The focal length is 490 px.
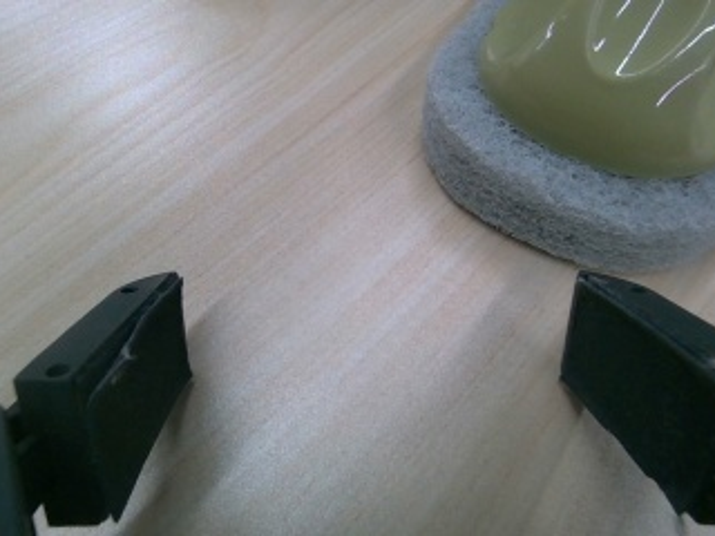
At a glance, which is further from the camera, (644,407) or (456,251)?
(456,251)

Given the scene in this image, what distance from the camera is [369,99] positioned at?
14.2cm

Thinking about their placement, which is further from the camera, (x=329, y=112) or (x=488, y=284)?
(x=329, y=112)

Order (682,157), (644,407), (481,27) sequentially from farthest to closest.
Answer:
(481,27)
(682,157)
(644,407)

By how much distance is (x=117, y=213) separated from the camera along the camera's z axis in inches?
4.61

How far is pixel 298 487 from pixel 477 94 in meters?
0.09

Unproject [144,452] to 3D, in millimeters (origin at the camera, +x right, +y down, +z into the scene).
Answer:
(-32, 28, 70)

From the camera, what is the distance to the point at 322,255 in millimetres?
115

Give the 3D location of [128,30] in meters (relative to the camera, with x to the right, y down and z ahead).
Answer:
(-0.074, -0.077, 0.151)

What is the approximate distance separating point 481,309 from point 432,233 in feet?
0.07

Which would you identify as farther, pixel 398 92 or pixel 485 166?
pixel 398 92

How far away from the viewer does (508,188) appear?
0.357 ft

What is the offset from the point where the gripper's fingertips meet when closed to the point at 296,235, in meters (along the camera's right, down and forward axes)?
(-0.018, -0.014, 0.005)

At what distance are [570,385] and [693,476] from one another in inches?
1.35

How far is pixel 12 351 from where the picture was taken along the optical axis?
99 mm

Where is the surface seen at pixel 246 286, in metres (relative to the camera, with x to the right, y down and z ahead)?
(-0.026, 0.004, 0.110)

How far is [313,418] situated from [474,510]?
34 millimetres

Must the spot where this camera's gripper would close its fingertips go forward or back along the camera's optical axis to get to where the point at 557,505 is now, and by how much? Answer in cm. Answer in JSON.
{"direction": "back", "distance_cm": 2.0}

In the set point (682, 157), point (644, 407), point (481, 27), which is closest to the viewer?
point (644, 407)

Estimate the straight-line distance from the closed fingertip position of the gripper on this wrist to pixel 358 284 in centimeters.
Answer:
0.4

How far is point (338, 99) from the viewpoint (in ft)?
0.46

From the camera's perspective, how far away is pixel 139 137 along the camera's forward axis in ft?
0.42

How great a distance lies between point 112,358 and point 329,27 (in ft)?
0.43

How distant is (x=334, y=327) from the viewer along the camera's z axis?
4.20 inches

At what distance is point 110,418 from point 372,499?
5.1 cm

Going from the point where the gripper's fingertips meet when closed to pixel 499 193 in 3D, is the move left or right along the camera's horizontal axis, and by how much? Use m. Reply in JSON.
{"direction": "right", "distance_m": 0.029}

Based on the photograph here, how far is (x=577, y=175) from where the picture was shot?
0.11 meters
